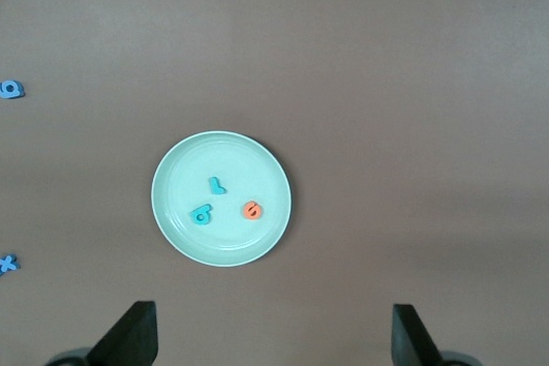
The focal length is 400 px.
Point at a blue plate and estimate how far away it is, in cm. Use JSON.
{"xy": [220, 195], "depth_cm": 58.2}
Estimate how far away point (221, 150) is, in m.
0.568
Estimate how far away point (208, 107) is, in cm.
56.4
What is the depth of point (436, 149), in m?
0.563
